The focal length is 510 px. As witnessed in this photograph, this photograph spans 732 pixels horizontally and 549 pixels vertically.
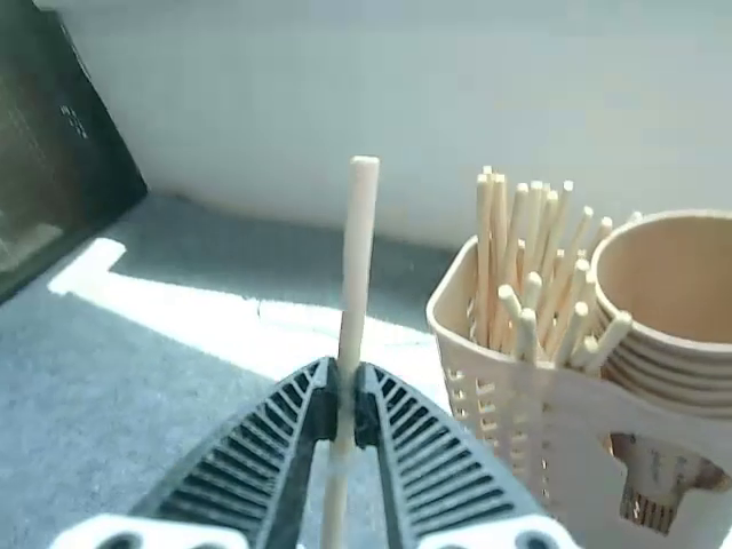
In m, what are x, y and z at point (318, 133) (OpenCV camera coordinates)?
(-0.061, -0.141, 0.514)

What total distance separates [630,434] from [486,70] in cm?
28.1

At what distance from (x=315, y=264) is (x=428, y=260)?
0.122 m

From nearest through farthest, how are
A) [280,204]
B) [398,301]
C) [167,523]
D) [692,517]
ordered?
[167,523] → [692,517] → [398,301] → [280,204]

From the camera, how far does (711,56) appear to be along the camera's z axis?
316mm

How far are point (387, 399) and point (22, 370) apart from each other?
1.758 ft

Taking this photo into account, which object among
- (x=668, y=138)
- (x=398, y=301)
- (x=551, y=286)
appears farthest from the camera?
(x=398, y=301)

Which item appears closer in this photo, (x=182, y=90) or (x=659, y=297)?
(x=659, y=297)

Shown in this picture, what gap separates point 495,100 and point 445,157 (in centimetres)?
7.4

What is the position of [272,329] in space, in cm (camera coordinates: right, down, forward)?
(-10.1, 5.2, 48.8)

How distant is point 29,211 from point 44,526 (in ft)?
1.319

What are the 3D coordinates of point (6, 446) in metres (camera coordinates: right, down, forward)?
(-0.319, 0.147, 0.438)

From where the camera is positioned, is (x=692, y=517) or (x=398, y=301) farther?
(x=398, y=301)

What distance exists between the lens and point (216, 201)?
67.7cm

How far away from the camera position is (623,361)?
7.53 inches

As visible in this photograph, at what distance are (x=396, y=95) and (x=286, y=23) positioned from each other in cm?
11.1

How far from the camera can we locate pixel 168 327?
51.8 cm

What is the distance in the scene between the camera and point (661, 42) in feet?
1.063

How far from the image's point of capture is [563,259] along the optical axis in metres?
0.269

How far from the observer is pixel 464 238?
1.692ft

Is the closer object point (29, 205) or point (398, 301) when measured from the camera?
point (398, 301)

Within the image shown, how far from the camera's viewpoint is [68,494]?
0.392 m

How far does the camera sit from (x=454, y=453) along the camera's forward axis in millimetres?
94
